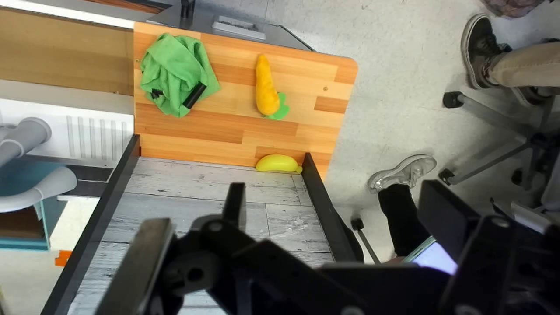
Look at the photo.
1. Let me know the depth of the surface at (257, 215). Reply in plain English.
Close to 52.8 centimeters.
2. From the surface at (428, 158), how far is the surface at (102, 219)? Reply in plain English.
124.3 centimeters
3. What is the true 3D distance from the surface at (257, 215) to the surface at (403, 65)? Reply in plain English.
Estimated: 89.3 centimeters.
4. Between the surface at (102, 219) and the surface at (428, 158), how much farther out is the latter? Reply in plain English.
Just about 89.0 centimeters.
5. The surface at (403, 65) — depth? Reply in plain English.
Approximately 115.0 centimeters.
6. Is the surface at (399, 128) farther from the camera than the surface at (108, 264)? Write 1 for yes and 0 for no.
1
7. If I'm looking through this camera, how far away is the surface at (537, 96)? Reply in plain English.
114.7 centimeters or so.
